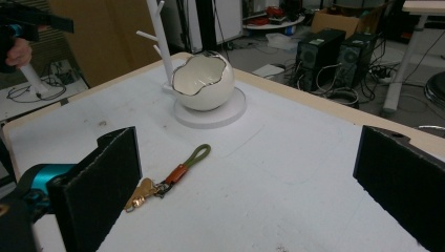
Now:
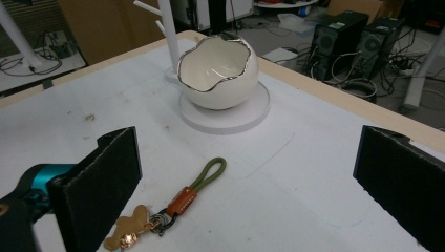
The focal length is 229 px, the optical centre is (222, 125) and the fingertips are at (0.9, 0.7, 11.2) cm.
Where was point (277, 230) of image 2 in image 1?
[247, 189]
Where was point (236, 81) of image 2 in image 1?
[216, 86]
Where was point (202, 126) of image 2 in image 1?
[191, 123]
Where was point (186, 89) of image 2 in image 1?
[179, 96]
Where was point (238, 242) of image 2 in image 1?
[219, 198]
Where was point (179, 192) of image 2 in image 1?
[175, 168]
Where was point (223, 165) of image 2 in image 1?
[208, 149]
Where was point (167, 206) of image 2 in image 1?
[166, 178]
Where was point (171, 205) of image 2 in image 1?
[169, 176]
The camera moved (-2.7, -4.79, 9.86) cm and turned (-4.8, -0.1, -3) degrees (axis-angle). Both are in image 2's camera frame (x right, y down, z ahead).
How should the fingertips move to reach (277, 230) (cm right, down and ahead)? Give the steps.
Match in image 1: (247, 189)
Lens distortion: small
Without the rotation = (247, 189) rotated by (4.8, 0.1, 3) degrees = (244, 170)
Disparity in y = 170 - 230 = -60 px
Pixels from centre = 170 - 125 = 45 px
Depth = (focal length · move down - pixels from centre · move ahead) / disparity = (229 · (-4.79) - 45 · 9.86) / (-60) = (-1096.91 - 443.7) / (-60) = -1540.61 / (-60) = 25.7 cm
Right of the camera = (x - centre x) · depth / focal length = (277 - 222) · 25.7 / 229 = 6.2 cm
Down from the camera = (y - centre y) · depth / focal length = (230 - 125) · 25.7 / 229 = 11.8 cm
From the fingertips = (right, down, depth) - fingertips = (6.2, 11.8, 25.7) - (0.9, 0.7, 11.2) = (5.3, 11.1, 14.5) cm
Between the fingers? no
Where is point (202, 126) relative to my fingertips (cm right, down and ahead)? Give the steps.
Match in image 1: (191, 123)
Lens distortion: small
Without the rotation = (191, 123) rotated by (4.8, 0.1, 3) degrees = (192, 102)
Disparity in y = 102 - 126 = -24 px
Pixels from centre = 102 - 125 = -23 px
Depth = (focal length · move down - pixels from centre · move ahead) / disparity = (229 · (-4.79) - (-23) · 9.86) / (-24) = (-1096.91 - (-226.78)) / (-24) = -870.13 / (-24) = 36.3 cm
Right of the camera = (x - centre x) · depth / focal length = (202 - 222) · 36.3 / 229 = -3.2 cm
Down from the camera = (y - centre y) · depth / focal length = (126 - 125) · 36.3 / 229 = 0.2 cm
From the fingertips = (right, down, depth) - fingertips = (-3.2, 0.2, 36.3) - (0.9, 0.7, 11.2) = (-4.1, -0.5, 25.1) cm
Between the fingers? no
